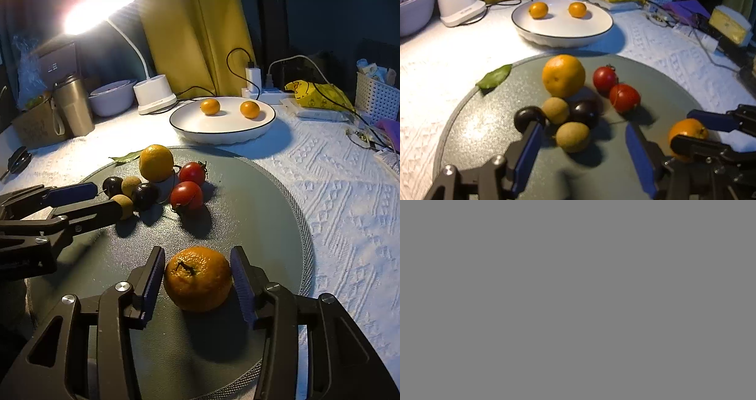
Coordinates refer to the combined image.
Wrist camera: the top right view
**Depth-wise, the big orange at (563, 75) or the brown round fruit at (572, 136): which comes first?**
the brown round fruit

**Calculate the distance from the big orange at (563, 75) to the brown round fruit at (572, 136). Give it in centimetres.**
5.8 cm

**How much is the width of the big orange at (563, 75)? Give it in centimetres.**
4.3 cm

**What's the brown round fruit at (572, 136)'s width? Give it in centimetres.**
2.8 cm

